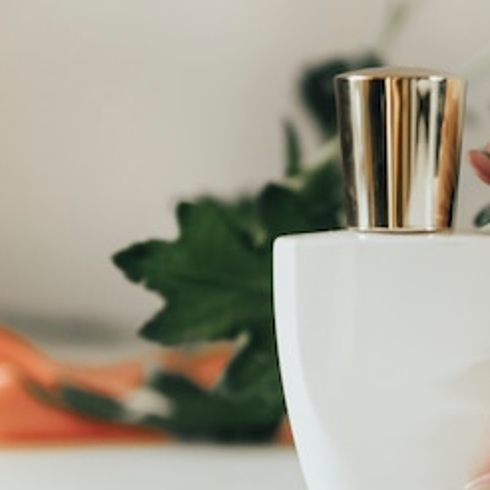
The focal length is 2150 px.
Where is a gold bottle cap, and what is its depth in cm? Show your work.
Location: (401, 146)
Endpoints: (397, 66), (403, 230)
Span in the image = √((403 − 397)² + (230 − 66)²) = 164 px
True span ≈ 3.4 cm
Distance from the camera = focal length × true span / span in the image = 2150 × 3.4 / 164 = 44.6 cm
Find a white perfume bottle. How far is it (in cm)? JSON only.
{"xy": [399, 331], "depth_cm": 44.4}
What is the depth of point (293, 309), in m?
0.45
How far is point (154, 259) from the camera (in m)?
0.61
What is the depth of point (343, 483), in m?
0.45
